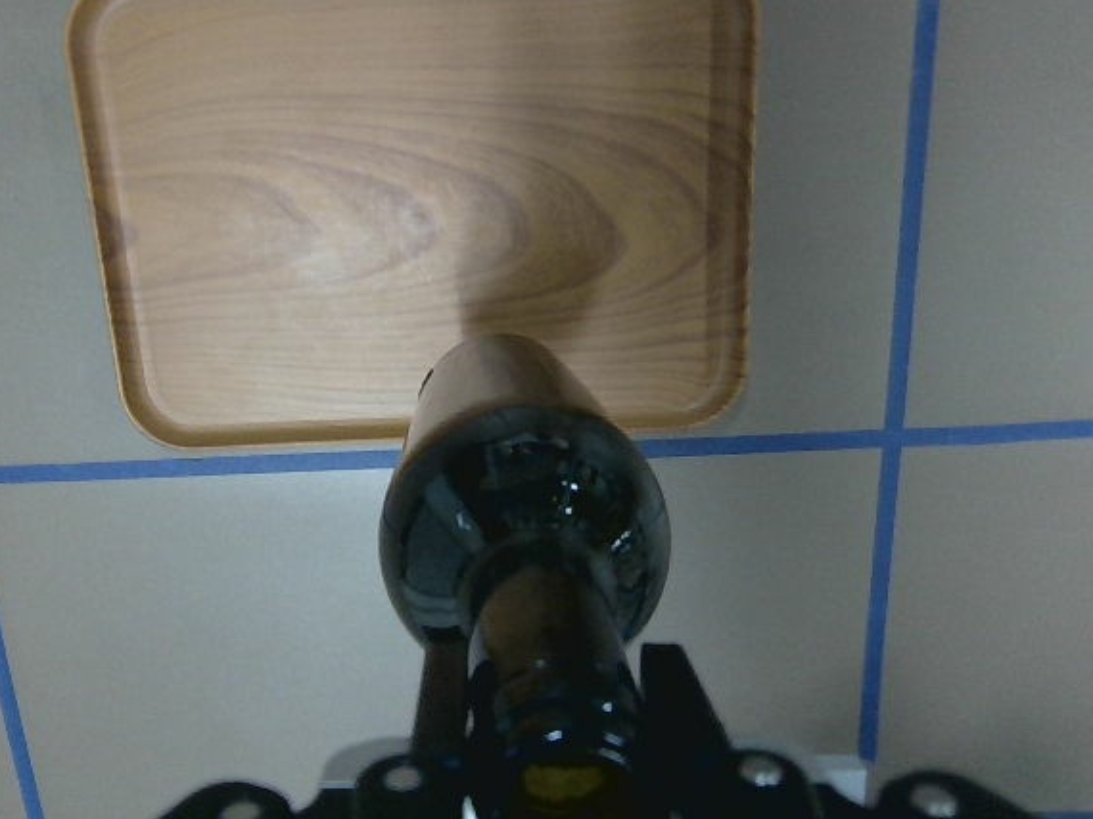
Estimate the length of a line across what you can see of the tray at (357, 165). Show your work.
True size ≈ 31.0 cm
Edge pixels: (94, 214), (749, 184)
Apparent size = √((749 − 94)² + (214 − 184)²) = 656 px
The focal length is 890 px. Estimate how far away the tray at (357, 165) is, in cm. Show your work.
Distance from the camera = focal length × true size / apparent size = 890 × 31.0 / 656 = 42.1 cm
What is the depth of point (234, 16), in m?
0.396
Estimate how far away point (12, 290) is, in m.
0.431
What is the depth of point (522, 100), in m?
0.407
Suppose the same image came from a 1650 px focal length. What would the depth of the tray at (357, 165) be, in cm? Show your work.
Distance from the camera = focal length × true size / apparent size = 1650 × 31.0 / 656 = 78.0 cm
